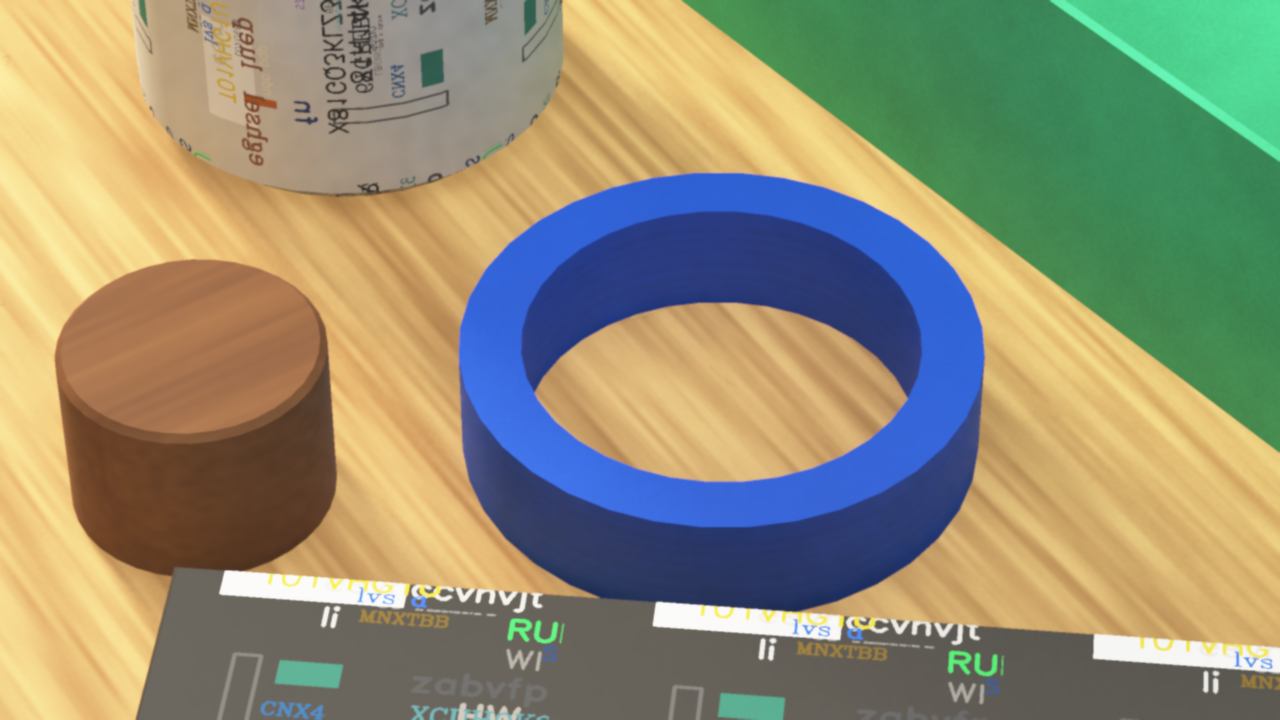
Measure the spot at pixel (20,273) to the cylinder near (197,416), straight line. Just about 3.9 inches.
Along the viewing direction, how far away is the spot at pixel (361,284)? Around 33.7 inches.
How far from the camera would you say the cylinder near (197,416) is? It's about 30.4 inches away.
What is the depth value of the spot at pixel (20,273)? It's 33.8 inches away.
From the camera, how far is the spot at pixel (6,136)? About 35.0 inches.
